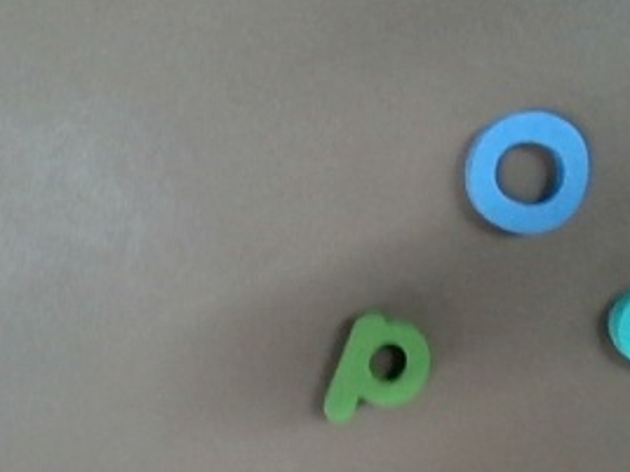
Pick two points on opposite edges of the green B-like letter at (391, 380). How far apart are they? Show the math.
Actual size ≈ 2.5 cm
Opposite edges: (338, 360), (420, 391)
Size in pixels = √((420 - 338)² + (391 - 360)²) = 88 px
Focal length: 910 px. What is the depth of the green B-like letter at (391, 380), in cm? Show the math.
Depth = focal length · actual size / size in pixels = 910 · 2.5 / 88 = 25.9 cm
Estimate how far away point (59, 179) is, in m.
0.25
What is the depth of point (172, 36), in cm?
24.2
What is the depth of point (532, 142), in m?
0.24
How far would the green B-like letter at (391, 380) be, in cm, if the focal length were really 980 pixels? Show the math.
Depth = focal length · actual size / size in pixels = 980 · 2.5 / 88 = 27.8 cm
